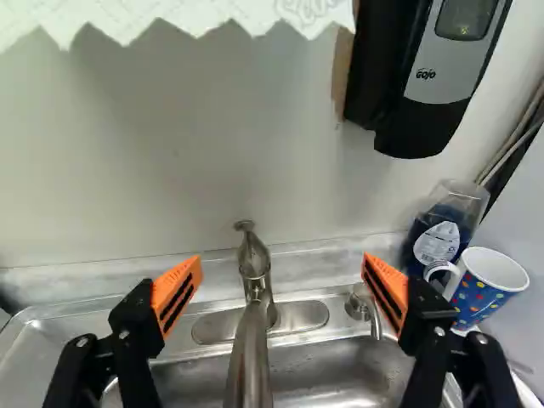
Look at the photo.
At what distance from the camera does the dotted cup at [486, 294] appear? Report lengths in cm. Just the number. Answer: 29.9
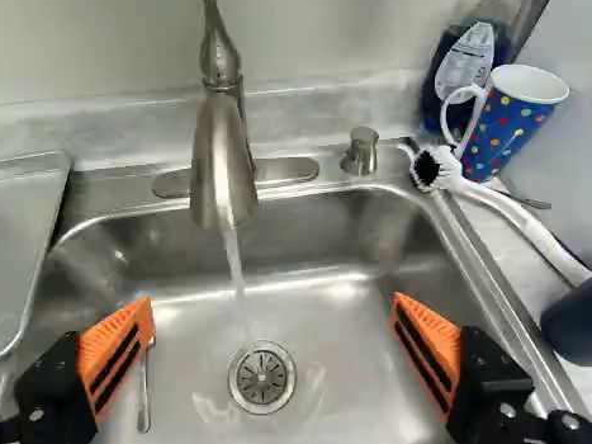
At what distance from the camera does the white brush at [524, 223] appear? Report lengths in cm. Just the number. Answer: 42.2
